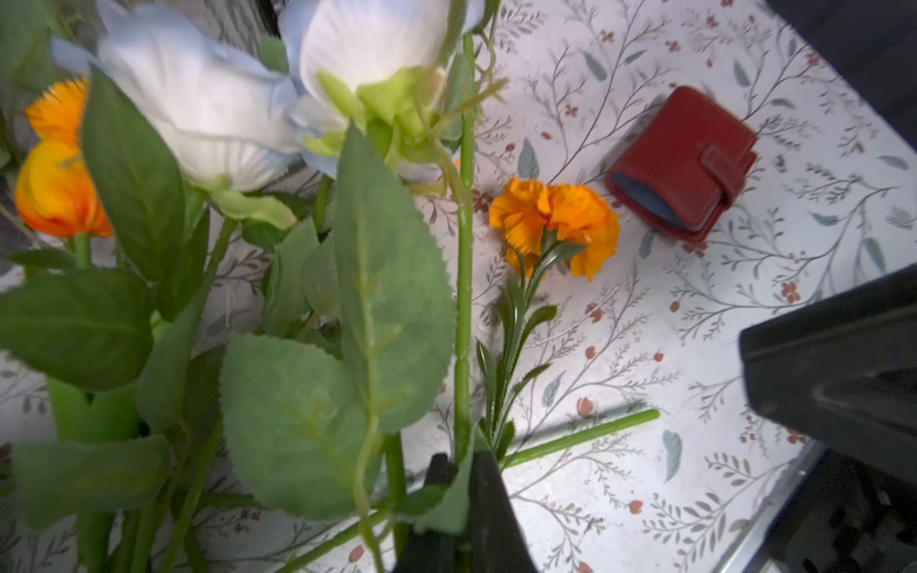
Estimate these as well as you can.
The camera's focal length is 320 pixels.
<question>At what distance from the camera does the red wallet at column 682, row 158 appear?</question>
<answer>8.6 in</answer>
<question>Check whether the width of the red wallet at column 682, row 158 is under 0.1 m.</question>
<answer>yes</answer>
